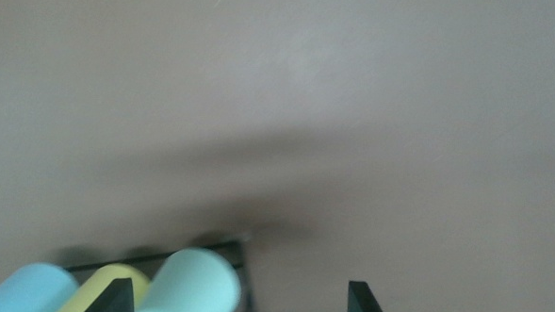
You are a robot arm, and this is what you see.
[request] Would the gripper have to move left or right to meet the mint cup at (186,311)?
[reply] left
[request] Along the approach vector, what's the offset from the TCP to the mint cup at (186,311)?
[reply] approx. 95 mm
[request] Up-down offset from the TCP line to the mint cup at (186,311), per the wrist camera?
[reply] down: 65 mm
